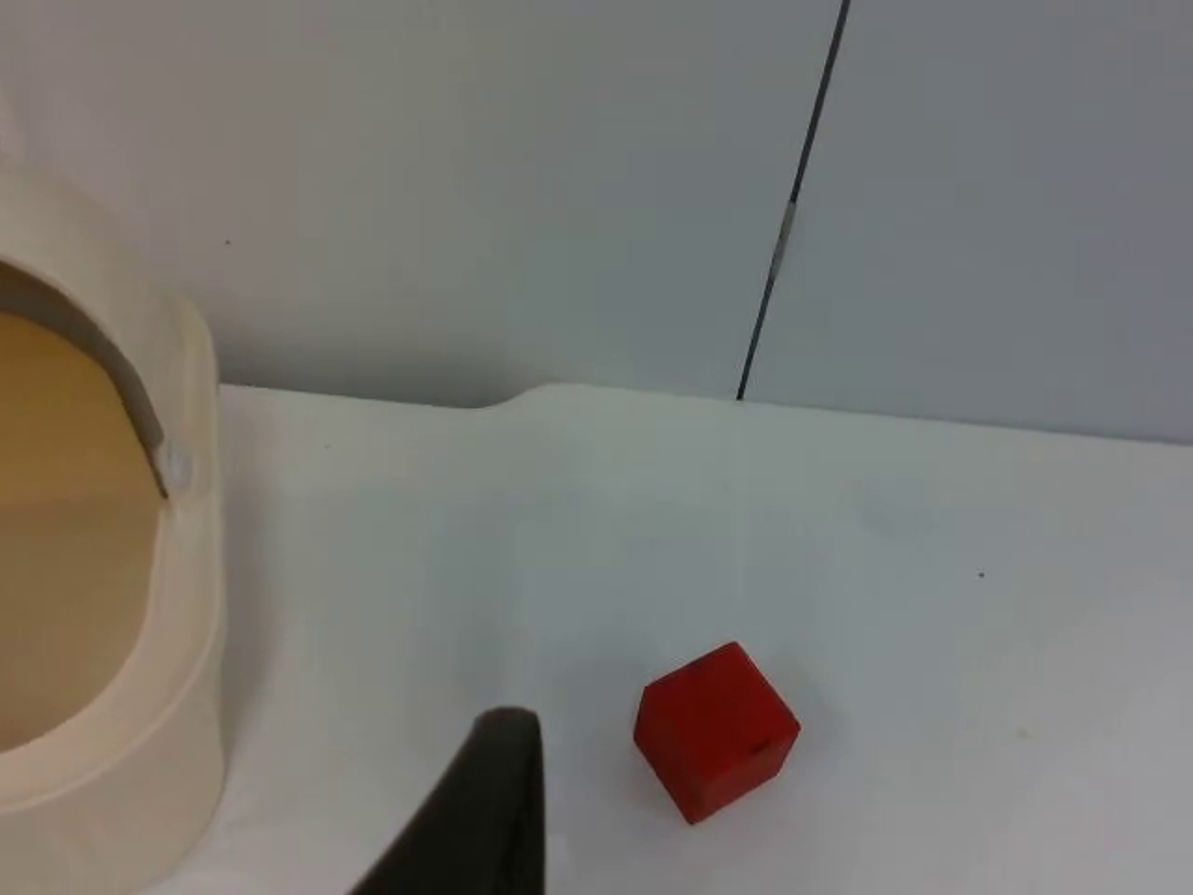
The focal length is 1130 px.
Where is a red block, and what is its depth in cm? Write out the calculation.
Position in the image: (714, 731)
Opposite edges: (652, 768), (775, 689)
Span in pixels = sqrt((775 - 652)**2 + (768 - 689)**2) = 146 px
Physical span ~ 6.8 cm
Depth = focal length * physical span / span in pixels = 1130 * 6.8 / 146 = 52.6 cm
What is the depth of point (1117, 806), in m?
0.54
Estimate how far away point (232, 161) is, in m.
0.58
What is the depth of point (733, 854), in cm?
50.4
